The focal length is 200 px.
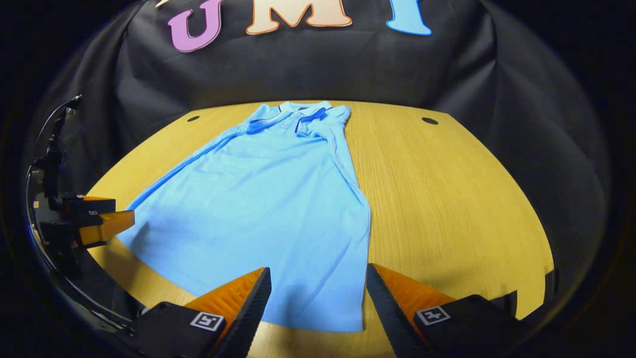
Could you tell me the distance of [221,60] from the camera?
21.35 inches

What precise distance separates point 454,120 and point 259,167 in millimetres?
688

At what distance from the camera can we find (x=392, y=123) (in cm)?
49.2

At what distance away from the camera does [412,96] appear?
2.017ft

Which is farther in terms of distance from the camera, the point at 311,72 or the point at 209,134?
the point at 311,72

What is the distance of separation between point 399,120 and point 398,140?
15.4cm

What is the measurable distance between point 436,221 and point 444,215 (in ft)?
0.071

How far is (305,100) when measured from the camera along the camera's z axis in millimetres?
680

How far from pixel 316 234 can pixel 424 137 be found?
0.390m

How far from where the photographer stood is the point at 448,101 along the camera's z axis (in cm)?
60.3

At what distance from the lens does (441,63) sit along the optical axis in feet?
1.600

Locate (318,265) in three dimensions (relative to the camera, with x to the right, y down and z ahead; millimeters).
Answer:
(0, 106, 193)

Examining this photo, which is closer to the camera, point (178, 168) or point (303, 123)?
point (178, 168)

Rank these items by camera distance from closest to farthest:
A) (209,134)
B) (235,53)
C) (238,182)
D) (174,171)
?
(238,182)
(174,171)
(209,134)
(235,53)

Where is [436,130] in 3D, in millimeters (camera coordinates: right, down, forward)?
(337, -161, 468)

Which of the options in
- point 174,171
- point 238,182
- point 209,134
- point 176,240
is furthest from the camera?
point 209,134

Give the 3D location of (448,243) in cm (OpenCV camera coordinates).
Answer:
(17.1, 9.2, 19.8)

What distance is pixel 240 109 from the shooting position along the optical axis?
644 millimetres

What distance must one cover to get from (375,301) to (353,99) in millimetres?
704

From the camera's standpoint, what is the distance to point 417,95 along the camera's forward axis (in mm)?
607

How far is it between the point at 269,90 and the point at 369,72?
14.75 inches

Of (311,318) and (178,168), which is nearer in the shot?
(311,318)

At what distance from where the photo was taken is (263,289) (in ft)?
0.371
